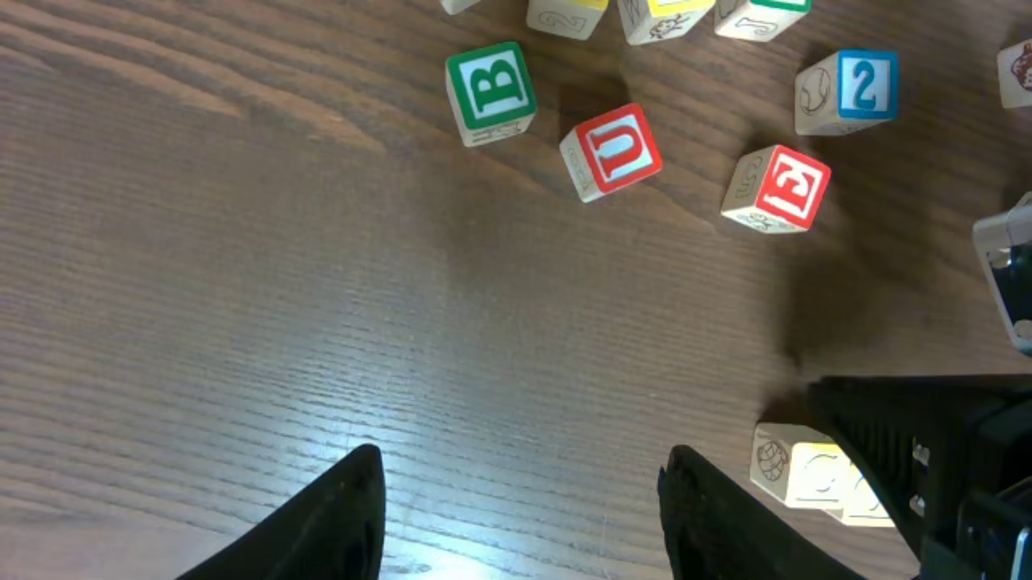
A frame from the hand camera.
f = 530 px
Question: Estimate the cube at (492, 97)'s real width, not how big it looks in the image.
[a] 0.061 m
[b] 0.032 m
[c] 0.017 m
Answer: b

